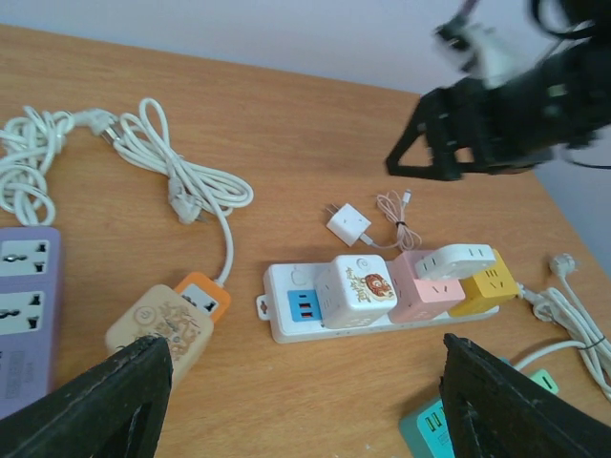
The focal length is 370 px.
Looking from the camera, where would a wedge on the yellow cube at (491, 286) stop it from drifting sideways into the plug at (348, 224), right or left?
Left.
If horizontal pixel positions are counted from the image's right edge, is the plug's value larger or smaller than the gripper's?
Smaller.
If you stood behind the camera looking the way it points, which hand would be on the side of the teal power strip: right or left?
Right.
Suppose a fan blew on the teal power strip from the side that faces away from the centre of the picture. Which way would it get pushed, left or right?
Left.
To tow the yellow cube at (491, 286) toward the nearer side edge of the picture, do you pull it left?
No.
